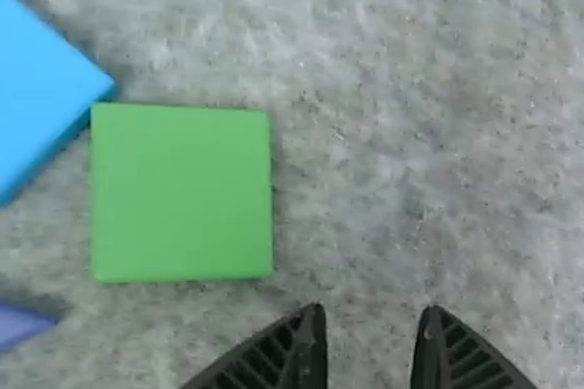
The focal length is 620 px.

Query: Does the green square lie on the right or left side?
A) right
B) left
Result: B
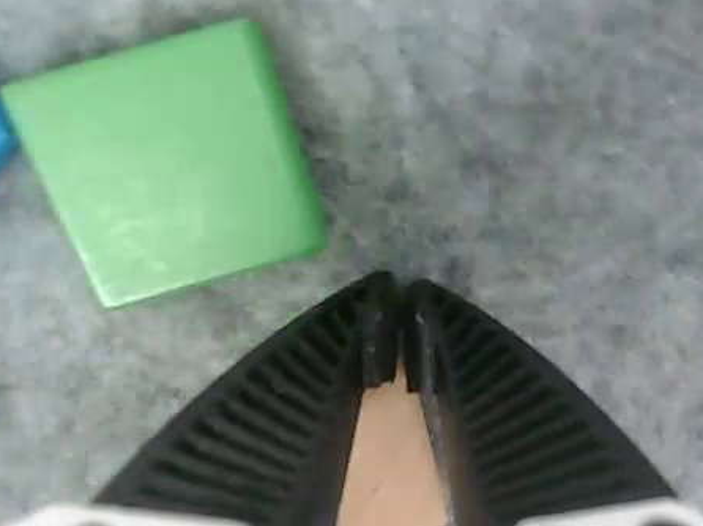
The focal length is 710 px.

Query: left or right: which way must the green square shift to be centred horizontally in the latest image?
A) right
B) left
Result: A
